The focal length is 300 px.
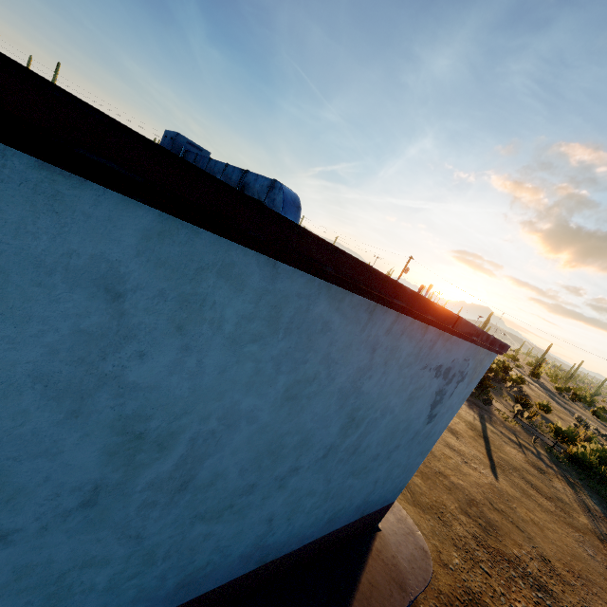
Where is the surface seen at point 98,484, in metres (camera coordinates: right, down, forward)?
(-1.37, 1.20, 2.02)

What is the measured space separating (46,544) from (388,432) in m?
4.02

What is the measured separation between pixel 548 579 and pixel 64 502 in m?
12.2

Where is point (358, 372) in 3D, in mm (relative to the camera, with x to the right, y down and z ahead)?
(592, 747, 3295)

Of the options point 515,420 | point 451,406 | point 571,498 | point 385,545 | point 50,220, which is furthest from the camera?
point 515,420

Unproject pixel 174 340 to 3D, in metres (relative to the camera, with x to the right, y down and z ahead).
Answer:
(-0.78, 0.22, 1.85)

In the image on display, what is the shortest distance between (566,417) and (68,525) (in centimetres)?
5341

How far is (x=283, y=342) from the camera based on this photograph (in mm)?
2410

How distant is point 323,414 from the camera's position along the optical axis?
3.30 metres

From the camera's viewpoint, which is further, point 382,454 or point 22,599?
point 382,454

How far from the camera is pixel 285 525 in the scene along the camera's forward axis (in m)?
4.06

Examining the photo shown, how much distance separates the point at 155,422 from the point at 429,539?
854cm

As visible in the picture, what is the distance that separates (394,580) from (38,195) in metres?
8.07

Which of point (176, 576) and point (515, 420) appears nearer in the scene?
point (176, 576)

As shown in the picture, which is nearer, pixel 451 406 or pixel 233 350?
pixel 233 350

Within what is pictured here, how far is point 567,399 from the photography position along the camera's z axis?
6488 centimetres

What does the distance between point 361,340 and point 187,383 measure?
1.70m

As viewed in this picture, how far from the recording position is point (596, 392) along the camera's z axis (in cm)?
7538

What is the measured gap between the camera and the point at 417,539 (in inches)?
288

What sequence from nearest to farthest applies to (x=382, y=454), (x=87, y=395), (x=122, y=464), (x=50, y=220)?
(x=50, y=220)
(x=87, y=395)
(x=122, y=464)
(x=382, y=454)

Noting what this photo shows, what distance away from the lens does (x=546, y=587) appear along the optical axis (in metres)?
7.98

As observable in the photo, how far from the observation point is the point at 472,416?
1969 cm

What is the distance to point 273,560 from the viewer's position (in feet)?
14.4
